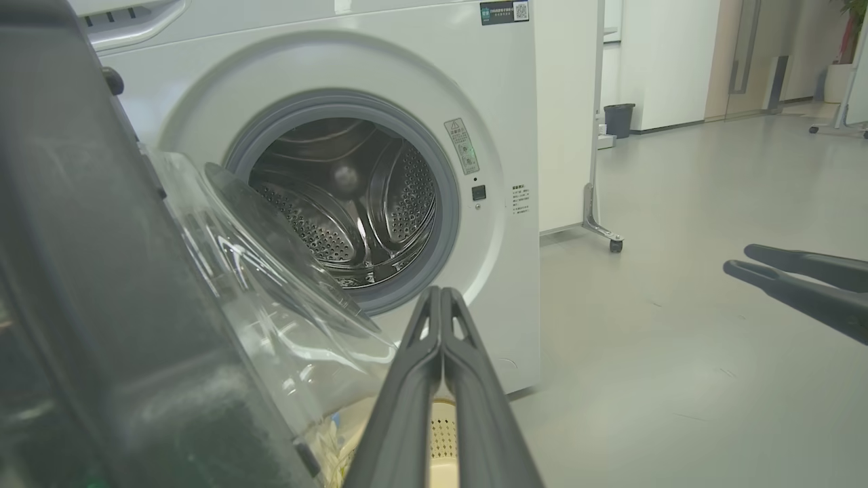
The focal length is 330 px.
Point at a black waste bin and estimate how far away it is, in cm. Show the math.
Location: (618, 120)
Edge pixels: (619, 104), (619, 138)
Span in the image = 138 − 104 = 34 px
Physical span ≈ 29.1 cm
Depth = focal length × physical span / span in the image = 330 × 29.1 / 34 = 282.4 cm
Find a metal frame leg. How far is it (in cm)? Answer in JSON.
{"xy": [588, 206], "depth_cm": 130.8}
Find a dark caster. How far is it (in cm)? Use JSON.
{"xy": [614, 245], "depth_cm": 123.1}
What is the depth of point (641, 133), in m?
3.014
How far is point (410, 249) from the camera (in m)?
0.550
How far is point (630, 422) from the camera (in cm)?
64.6
